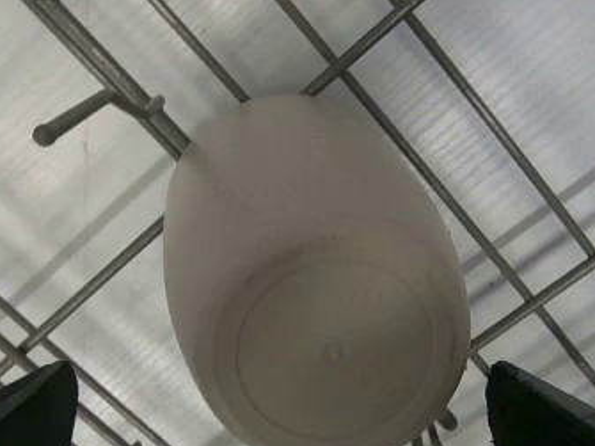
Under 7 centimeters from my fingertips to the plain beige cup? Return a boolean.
true
